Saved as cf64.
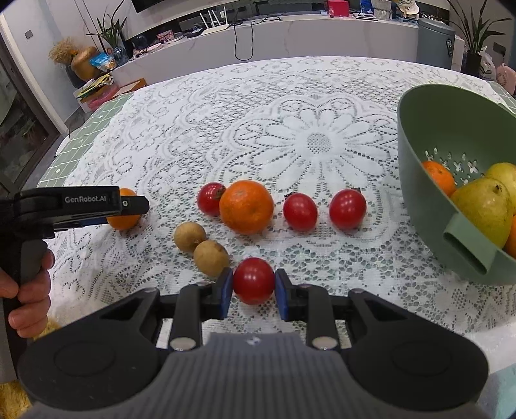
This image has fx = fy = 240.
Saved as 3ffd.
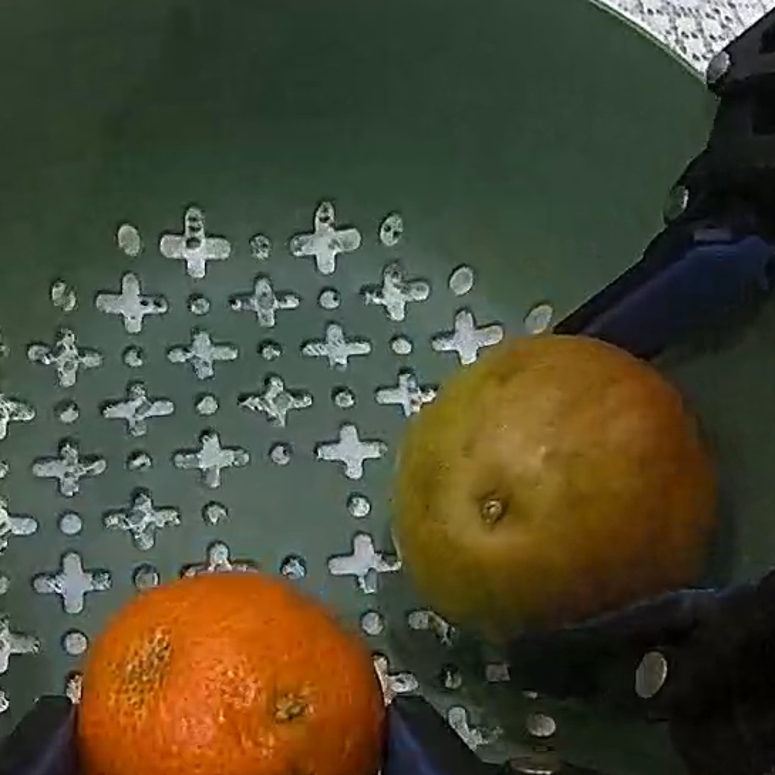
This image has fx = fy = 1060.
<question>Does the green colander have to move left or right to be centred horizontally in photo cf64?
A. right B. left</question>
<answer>B.</answer>
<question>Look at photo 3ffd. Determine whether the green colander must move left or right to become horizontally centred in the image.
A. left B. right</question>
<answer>B.</answer>
